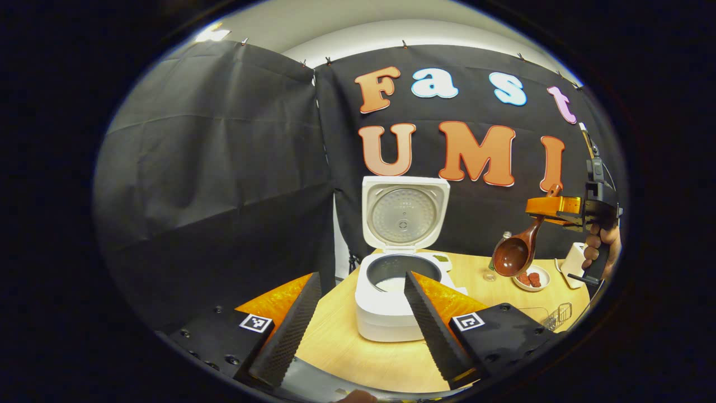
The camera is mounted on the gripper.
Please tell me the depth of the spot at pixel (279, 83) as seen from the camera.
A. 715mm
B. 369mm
A.
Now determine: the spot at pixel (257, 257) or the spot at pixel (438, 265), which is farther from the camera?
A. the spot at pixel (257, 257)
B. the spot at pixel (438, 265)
A.
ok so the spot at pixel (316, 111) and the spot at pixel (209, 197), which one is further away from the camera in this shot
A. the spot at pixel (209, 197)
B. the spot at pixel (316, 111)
B.
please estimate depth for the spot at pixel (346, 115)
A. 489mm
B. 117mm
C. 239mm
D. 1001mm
D.
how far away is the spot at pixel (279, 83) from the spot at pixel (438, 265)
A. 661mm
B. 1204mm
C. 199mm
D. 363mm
B.
